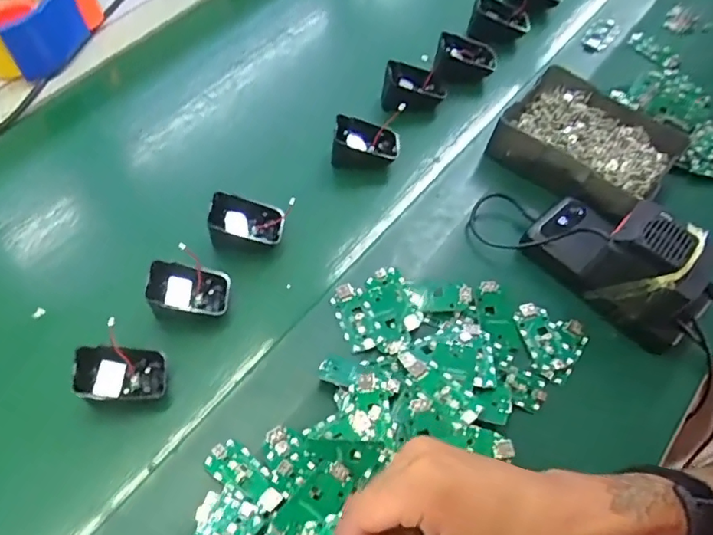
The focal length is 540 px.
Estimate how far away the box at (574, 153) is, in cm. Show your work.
Edges: (507, 109), (659, 187)
Actual span ≈ 17.4 cm
Span in pixels = √((659 - 507)² + (187 - 109)²) = 171 px
Depth = focal length × actual span / span in pixels = 540 × 17.4 / 171 = 54.9 cm
